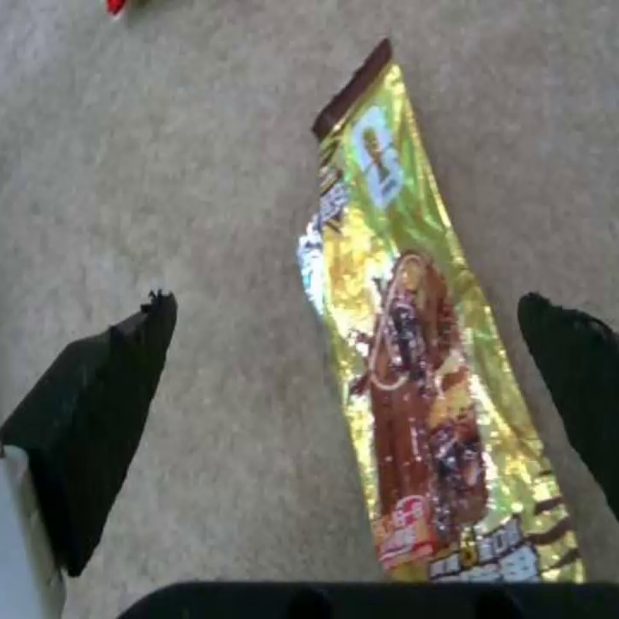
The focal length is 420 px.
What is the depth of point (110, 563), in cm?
22.4
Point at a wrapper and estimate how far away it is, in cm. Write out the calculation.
Position in the image: (465, 504)
Edge pixels: (332, 363), (489, 308)
Apparent size = sqrt((489 - 332)^2 + (363 - 308)^2) = 166 px
Actual size ≈ 6.8 cm
Distance = focal length * actual size / apparent size = 420 * 6.8 / 166 = 17.2 cm
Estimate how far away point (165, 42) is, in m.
0.25
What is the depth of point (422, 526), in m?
0.17
